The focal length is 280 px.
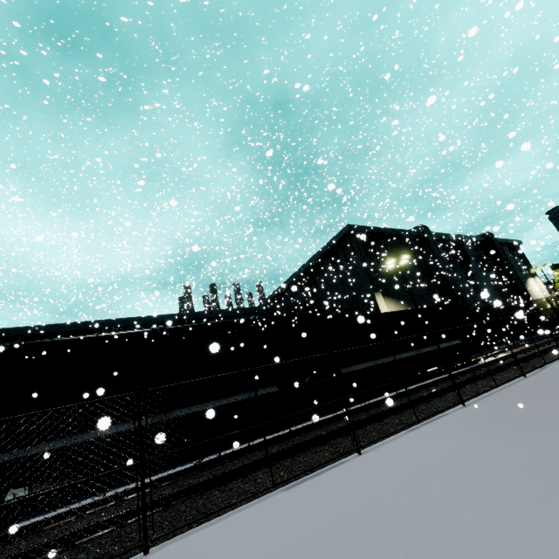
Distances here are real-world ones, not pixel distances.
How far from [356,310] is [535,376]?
2050 cm

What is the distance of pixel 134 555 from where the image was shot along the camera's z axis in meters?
3.92

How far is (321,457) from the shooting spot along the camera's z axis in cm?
613

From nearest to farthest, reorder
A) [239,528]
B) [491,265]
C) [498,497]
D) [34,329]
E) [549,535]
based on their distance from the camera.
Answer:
[549,535] → [498,497] → [239,528] → [34,329] → [491,265]

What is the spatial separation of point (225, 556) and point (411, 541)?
7.01 ft

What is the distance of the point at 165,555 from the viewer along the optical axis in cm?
374

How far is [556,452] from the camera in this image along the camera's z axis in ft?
14.6

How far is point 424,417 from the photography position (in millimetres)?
7164

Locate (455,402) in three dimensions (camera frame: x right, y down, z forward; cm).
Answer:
(530, 370, 842)

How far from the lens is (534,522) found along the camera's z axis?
3.08m

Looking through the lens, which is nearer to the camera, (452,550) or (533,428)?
(452,550)

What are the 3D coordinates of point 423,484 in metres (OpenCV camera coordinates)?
(2.04, 2.90, 3.96)

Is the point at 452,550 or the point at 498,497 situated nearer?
the point at 452,550

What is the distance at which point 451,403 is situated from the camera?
331 inches

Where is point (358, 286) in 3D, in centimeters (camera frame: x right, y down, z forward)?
(851, 71, 3009)

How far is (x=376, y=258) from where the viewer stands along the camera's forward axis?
30906 millimetres

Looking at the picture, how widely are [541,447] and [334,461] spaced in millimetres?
3529

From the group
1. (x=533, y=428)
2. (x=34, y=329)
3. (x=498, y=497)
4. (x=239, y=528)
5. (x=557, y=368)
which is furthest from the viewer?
(x=34, y=329)

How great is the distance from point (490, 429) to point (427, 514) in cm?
331

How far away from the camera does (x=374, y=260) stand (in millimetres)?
30625

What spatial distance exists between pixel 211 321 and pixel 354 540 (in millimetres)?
26605

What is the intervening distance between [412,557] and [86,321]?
27746 millimetres
